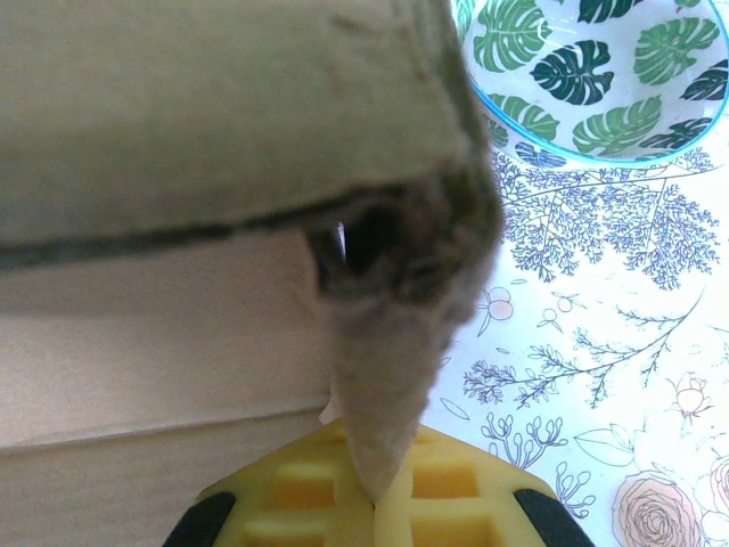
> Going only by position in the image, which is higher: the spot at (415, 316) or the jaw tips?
The spot at (415, 316) is higher in the image.
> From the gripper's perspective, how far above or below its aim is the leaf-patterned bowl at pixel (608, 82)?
In the end effector frame, the vertical misalignment between the approach axis and the leaf-patterned bowl at pixel (608, 82) is 2.6in up.
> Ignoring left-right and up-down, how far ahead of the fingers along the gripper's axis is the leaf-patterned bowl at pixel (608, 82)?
Projected onto the approach axis, the distance from the fingertips to the leaf-patterned bowl at pixel (608, 82) comes to 6.5in.
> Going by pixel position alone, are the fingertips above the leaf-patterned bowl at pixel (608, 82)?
No.
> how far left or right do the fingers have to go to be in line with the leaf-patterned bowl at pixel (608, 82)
Centering the tool tip on the leaf-patterned bowl at pixel (608, 82) calls for a sideways translation of 4.7in to the right.
